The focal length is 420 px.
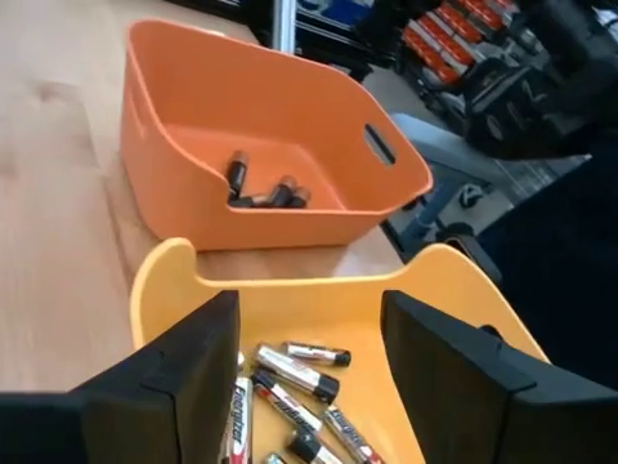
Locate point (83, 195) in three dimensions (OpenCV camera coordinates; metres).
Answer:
(-0.142, -0.023, 0.249)

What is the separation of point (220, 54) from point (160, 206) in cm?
14.3

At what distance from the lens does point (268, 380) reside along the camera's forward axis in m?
0.222

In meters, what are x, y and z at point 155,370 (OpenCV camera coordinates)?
(-0.023, 0.021, 0.061)

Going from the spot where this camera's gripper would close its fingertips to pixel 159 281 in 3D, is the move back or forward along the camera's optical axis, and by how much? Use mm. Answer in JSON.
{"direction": "forward", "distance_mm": 51}

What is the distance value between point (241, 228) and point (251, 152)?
0.139 m

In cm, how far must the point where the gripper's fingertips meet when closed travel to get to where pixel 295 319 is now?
13.8

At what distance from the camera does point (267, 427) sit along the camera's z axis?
21.1 cm

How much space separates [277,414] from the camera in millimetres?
219

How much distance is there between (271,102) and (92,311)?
227 millimetres

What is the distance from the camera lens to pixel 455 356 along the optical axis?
0.073 metres

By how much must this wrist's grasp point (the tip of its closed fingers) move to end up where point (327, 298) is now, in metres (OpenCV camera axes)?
(0.009, 0.019, 0.135)

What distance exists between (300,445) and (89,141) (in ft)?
0.785

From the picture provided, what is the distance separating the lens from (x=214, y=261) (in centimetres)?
26.8

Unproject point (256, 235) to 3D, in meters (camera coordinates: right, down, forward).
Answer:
(-0.033, 0.002, 0.259)

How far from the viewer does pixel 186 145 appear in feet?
1.061

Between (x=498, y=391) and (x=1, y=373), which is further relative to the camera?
(x=1, y=373)

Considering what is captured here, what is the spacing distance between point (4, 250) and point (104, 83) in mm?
187

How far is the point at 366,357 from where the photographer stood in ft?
0.902

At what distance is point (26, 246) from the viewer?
20.9cm

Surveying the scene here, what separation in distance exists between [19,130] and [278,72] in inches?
7.64

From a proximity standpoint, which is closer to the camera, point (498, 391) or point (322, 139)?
point (498, 391)

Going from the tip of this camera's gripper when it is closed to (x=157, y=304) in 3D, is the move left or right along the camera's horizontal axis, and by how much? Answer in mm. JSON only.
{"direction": "left", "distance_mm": 64}

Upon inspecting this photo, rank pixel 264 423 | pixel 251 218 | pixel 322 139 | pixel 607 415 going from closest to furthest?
pixel 607 415 < pixel 264 423 < pixel 251 218 < pixel 322 139

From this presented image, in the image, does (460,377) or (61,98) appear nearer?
(460,377)

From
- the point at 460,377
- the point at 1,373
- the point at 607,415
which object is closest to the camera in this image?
the point at 607,415

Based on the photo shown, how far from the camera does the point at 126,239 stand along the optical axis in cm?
24.5
